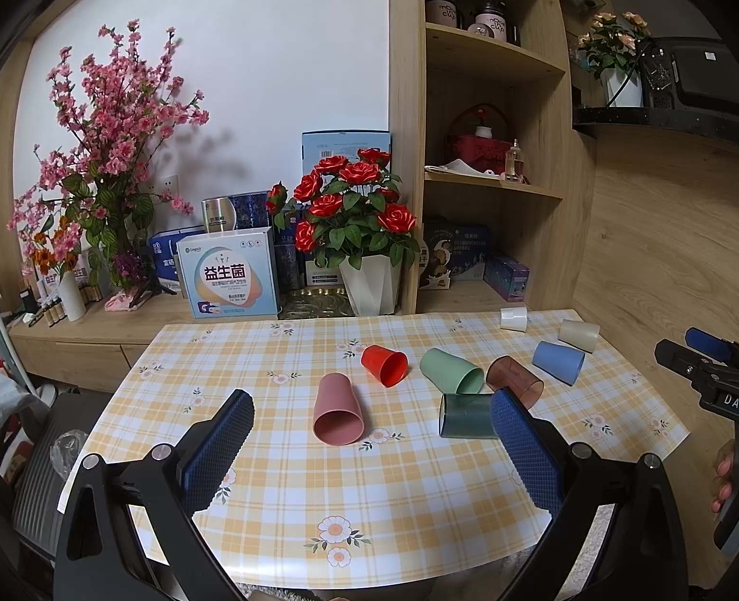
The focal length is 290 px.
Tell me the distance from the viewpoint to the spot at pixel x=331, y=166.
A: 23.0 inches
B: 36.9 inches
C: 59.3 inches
A

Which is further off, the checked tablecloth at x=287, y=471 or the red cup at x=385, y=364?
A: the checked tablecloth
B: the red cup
B

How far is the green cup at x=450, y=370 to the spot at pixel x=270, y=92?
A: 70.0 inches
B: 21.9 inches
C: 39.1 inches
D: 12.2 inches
C

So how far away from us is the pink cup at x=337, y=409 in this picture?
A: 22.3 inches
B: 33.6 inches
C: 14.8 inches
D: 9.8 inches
C

